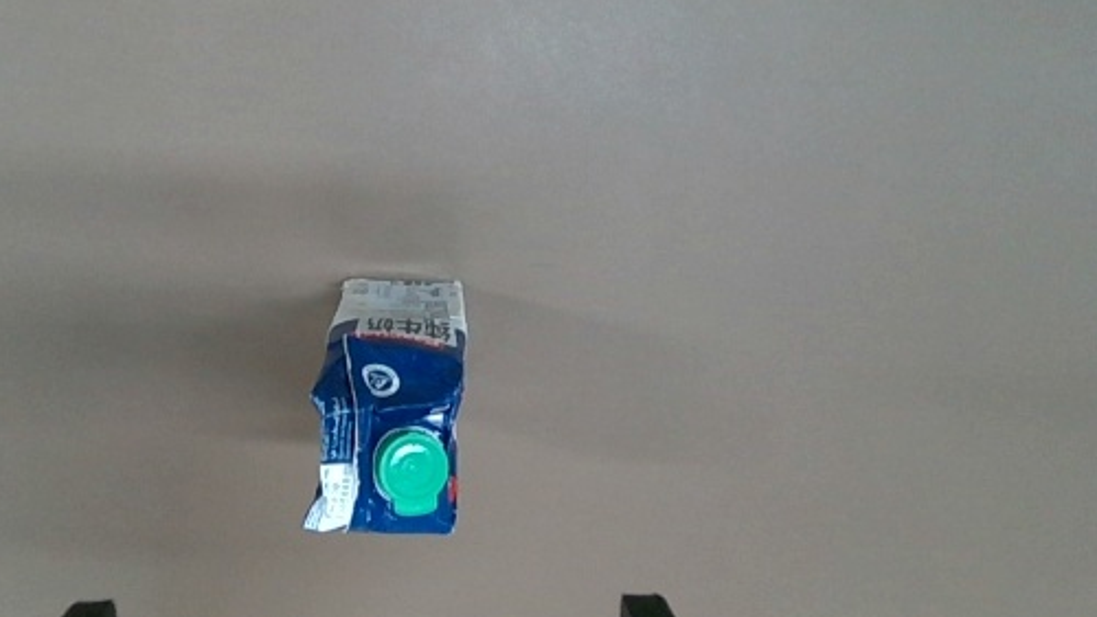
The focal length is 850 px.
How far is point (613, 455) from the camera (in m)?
0.573
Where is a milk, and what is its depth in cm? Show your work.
Location: (391, 409)
Opposite edges: (312, 402), (459, 409)
Apparent span = √((459 − 312)² + (409 − 402)²) = 147 px
Physical span ≈ 6.4 cm
Depth = focal length × physical span / apparent span = 850 × 6.4 / 147 = 37.0 cm
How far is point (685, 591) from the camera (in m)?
0.596
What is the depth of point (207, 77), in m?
0.517
